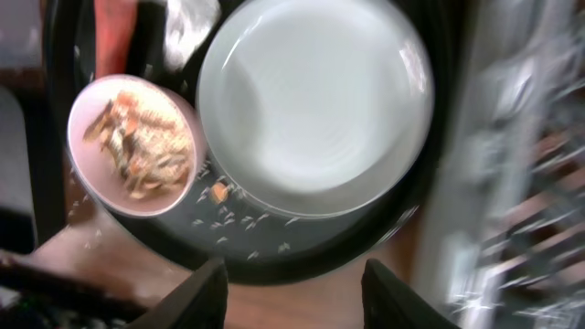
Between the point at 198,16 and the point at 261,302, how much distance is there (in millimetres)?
292

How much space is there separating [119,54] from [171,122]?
75 millimetres

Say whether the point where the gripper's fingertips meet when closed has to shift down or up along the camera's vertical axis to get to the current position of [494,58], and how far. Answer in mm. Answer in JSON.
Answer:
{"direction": "up", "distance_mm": 96}

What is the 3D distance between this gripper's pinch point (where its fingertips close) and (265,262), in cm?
22.6

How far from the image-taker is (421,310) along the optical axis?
0.201 ft

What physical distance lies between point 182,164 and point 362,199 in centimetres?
16.6

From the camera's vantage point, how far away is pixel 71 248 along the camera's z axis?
36.2cm

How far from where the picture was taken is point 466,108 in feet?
0.649

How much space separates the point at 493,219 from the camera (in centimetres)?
16.2

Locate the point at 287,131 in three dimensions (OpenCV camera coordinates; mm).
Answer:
(-2, -29, 267)

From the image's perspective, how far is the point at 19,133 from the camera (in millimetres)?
298

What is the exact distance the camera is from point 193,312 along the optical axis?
6.5 cm

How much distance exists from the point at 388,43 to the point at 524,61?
0.304 ft

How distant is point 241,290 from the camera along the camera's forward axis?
13.02 inches

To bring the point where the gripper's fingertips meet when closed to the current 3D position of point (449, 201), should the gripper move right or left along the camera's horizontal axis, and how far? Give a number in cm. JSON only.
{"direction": "right", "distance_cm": 11.7}

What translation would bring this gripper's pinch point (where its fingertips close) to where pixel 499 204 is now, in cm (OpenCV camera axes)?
(11.3, -1.3, 6.3)

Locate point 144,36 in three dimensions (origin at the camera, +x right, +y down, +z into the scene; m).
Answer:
(-0.132, -0.116, 0.268)

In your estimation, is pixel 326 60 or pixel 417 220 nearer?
pixel 326 60

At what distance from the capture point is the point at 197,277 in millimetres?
76

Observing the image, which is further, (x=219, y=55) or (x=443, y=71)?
(x=219, y=55)

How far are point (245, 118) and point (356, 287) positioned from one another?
0.203m

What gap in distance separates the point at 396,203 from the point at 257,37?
0.185 meters

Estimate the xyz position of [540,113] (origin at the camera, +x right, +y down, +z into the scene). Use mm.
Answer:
(186, -37, 218)

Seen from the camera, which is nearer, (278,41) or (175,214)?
(278,41)

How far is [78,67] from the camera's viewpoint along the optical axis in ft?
0.952
